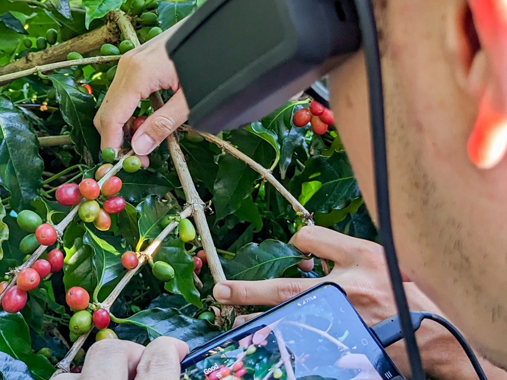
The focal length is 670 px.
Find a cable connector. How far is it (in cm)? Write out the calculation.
Location: (394, 328)
Endpoints: (376, 337), (425, 315)
Span in pixels = √((425 − 376)² + (337 − 315)²) = 54 px
Physical span ≈ 3.2 cm
Distance from the camera = focal length × physical span / span in pixels = 670 × 3.2 / 54 = 39.7 cm
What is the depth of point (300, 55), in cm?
24.6
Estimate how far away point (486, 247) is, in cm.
26.8
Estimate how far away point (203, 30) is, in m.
0.265
